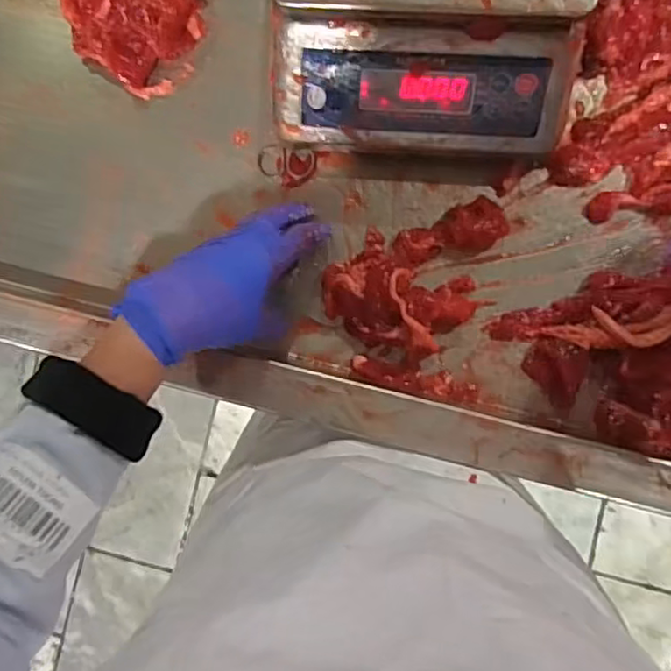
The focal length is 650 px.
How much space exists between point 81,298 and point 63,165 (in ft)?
0.38

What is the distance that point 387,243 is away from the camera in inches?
21.25

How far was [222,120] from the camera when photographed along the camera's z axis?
0.55 m

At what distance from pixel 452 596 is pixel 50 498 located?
222 mm

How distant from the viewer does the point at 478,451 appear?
0.50 m

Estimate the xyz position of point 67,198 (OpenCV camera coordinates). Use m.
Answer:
(-0.236, -0.122, 0.556)

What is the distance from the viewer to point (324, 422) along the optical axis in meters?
0.51

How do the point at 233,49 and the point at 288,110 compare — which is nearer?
the point at 288,110

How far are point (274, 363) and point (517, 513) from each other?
0.21m

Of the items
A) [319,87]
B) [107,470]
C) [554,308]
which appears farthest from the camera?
[554,308]

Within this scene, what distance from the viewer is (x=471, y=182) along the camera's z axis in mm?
538

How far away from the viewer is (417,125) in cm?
50.3

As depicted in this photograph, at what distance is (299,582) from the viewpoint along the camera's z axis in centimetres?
27.4

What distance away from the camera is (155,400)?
138.5 centimetres

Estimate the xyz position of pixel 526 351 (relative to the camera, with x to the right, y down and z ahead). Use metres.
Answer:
(0.154, 0.011, 0.534)

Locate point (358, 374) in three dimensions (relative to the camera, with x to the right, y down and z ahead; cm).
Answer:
(1.8, 3.0, 53.7)

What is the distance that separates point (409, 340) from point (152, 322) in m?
0.21

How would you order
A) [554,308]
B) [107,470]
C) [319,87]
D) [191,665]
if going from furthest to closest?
1. [554,308]
2. [319,87]
3. [107,470]
4. [191,665]

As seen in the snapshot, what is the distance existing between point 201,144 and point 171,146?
0.03 metres

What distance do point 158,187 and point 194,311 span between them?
0.21 m

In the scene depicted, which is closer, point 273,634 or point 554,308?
point 273,634

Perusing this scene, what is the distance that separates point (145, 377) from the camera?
0.40 metres

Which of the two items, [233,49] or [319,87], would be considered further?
[233,49]
